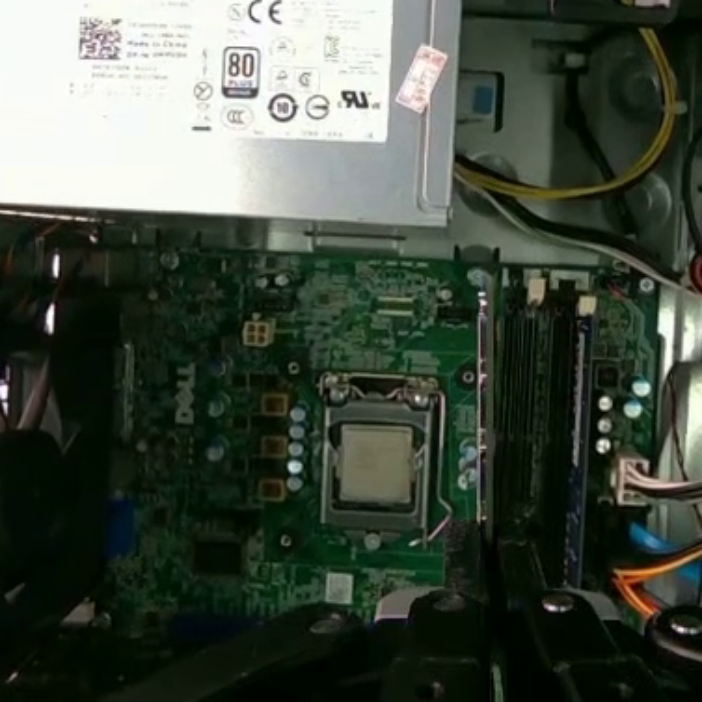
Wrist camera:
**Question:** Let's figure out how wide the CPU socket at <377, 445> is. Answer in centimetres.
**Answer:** 4.5 centimetres.

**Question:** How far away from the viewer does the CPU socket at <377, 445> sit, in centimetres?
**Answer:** 31.0 centimetres.

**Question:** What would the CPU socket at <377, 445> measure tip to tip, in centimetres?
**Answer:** 6.5 centimetres.

